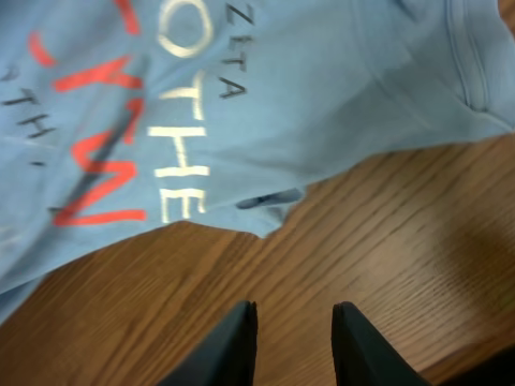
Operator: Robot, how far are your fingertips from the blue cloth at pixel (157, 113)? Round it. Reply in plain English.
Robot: The blue cloth sits 0.17 meters from the gripper's fingertips.
